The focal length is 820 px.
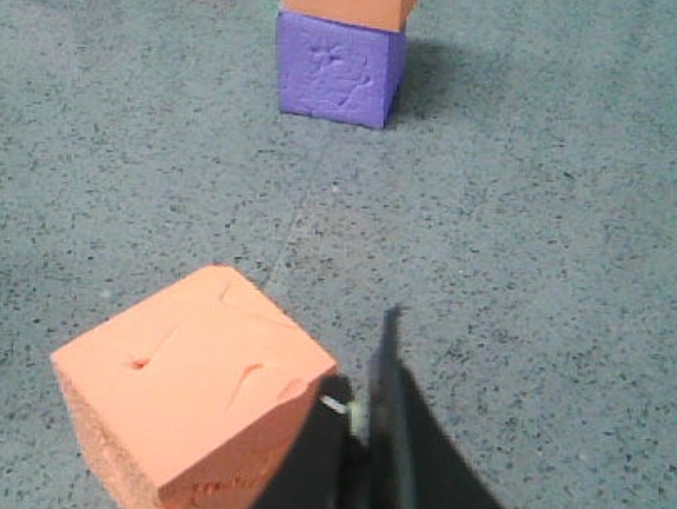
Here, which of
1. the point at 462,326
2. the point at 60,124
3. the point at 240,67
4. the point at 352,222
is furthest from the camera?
the point at 240,67

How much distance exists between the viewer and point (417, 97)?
460 millimetres

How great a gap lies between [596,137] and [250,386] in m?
0.274

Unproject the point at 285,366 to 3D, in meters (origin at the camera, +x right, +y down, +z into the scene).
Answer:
(-0.016, 0.033, 0.247)

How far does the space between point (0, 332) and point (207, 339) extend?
0.121 m

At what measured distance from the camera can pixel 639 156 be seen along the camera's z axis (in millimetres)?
425

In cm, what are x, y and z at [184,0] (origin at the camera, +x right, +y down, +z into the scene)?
(-10.1, -16.6, 53.2)

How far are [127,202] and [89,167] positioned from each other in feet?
0.113

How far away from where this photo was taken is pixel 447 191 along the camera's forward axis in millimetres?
401

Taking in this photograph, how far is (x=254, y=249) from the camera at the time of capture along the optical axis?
0.368 m

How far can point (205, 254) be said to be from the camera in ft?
1.198

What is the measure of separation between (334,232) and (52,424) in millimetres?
144

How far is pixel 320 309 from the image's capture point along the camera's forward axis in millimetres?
344

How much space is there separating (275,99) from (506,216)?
0.148 metres

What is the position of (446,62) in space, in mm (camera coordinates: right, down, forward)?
(65, -115, 487)

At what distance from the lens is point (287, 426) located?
0.809 ft

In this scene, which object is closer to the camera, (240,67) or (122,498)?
(122,498)

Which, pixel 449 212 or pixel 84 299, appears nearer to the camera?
pixel 84 299

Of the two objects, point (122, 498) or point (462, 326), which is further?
point (462, 326)

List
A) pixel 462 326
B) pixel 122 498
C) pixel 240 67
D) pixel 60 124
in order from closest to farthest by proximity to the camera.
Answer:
pixel 122 498 < pixel 462 326 < pixel 60 124 < pixel 240 67

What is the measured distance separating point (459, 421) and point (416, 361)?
1.22 inches

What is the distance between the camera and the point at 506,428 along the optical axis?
0.305 metres

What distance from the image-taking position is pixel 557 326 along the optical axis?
34.0 centimetres
